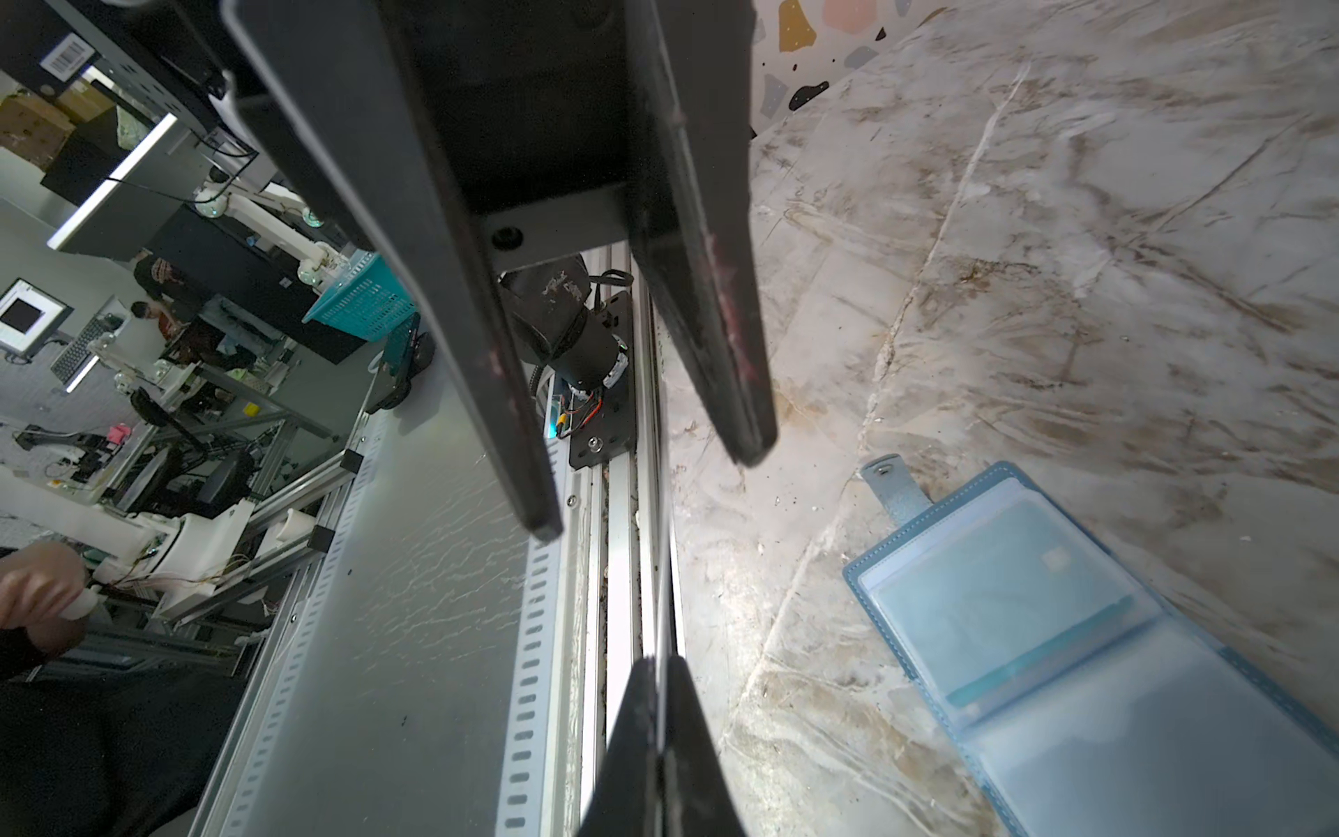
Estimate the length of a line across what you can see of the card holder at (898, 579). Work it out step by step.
Physical size ≈ 10.4 cm
Edges: (985, 793), (1154, 590)
Size in the image = √((1154 − 985)² + (793 − 590)²) = 264 px
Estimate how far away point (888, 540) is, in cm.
25.9
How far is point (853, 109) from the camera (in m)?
0.475
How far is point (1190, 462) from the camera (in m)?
0.212
